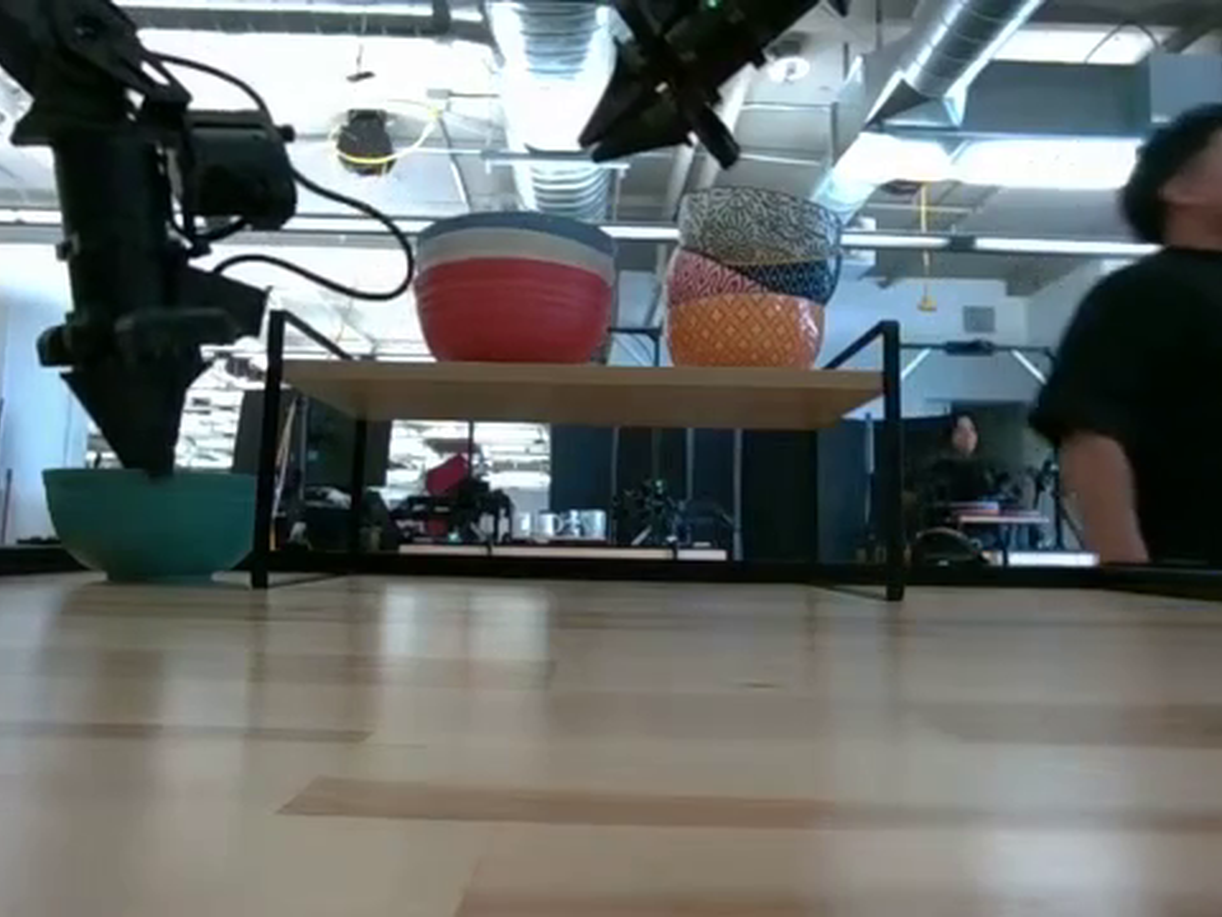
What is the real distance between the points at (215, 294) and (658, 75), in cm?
34.3
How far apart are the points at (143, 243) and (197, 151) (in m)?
0.068
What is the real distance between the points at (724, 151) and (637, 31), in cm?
13.9
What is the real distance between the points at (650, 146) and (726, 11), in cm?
10.7
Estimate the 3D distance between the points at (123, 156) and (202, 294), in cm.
8.7
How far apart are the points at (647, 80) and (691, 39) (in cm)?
4.6
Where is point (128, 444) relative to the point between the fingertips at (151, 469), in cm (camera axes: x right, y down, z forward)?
-1.9, -1.6, 0.8
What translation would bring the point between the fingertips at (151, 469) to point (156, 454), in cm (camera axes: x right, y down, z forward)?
1.5, -1.0, -2.2
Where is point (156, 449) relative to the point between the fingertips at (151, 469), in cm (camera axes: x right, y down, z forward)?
1.5, -1.3, -2.3
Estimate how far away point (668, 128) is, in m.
0.641
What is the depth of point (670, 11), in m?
0.612
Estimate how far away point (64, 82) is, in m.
0.480
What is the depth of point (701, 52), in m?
0.598
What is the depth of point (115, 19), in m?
0.481
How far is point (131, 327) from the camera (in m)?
0.436
